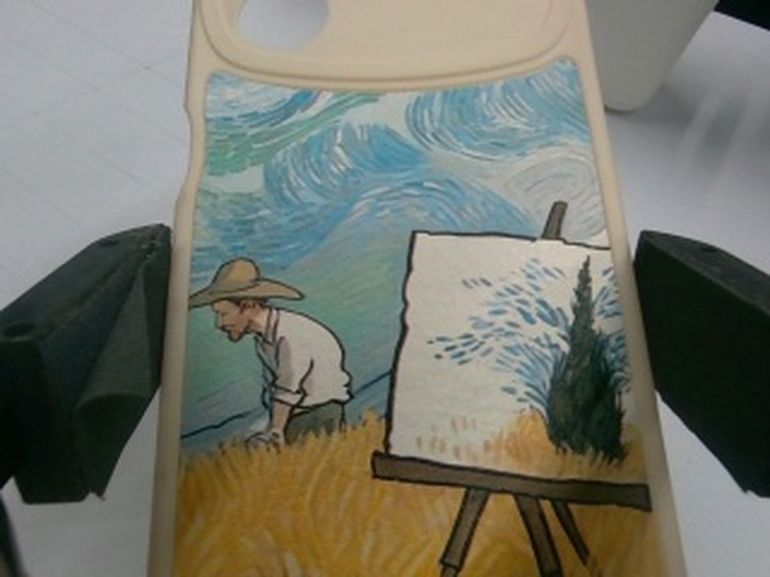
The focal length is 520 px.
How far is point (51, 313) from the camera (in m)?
0.064
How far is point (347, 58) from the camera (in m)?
0.101
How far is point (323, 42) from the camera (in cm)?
10.2
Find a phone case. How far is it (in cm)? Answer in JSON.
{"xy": [407, 417], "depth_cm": 8.0}
